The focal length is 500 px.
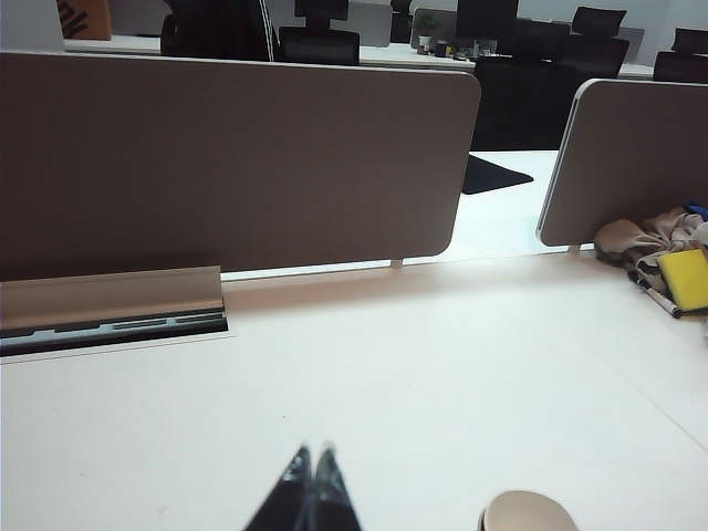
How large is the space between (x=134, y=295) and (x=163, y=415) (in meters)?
0.238

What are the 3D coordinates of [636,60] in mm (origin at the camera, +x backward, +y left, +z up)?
(-3624, -1963, 1485)

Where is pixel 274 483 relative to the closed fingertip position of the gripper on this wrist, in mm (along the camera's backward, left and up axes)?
(-409, 79, -179)

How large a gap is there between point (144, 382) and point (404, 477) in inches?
13.07

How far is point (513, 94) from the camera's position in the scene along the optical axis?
245.3 cm

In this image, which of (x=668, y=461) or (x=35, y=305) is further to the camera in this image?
(x=35, y=305)

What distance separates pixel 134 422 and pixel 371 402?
0.882 feet

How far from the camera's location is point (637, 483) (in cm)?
54.1

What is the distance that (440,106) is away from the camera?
2.579 ft

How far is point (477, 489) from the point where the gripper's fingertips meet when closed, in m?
0.481

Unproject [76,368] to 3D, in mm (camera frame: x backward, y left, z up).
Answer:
(-625, 354, -126)

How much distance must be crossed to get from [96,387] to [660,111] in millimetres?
1000

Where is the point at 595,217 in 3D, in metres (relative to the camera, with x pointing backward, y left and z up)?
(-1.002, -0.461, 0.098)

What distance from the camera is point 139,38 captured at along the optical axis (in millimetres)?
3155

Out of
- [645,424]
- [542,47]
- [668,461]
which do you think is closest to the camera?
[668,461]

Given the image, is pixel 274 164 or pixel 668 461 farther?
pixel 274 164

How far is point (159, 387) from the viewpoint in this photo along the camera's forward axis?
0.607 metres

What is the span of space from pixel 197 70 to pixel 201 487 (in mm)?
499

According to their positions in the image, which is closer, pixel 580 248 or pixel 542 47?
pixel 580 248

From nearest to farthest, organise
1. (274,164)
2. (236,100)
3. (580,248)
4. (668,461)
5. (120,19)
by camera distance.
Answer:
(668,461) → (236,100) → (274,164) → (580,248) → (120,19)

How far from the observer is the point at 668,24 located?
3453 mm

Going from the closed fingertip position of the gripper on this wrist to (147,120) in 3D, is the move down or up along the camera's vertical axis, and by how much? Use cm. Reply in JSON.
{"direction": "up", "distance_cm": 23.0}

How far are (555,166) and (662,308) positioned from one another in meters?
0.311

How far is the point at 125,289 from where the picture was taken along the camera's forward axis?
2.404ft

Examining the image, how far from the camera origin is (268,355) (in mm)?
677

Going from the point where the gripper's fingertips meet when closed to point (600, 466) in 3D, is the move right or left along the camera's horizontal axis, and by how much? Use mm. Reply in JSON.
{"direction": "right", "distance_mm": 271}

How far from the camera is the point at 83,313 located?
72.0 centimetres
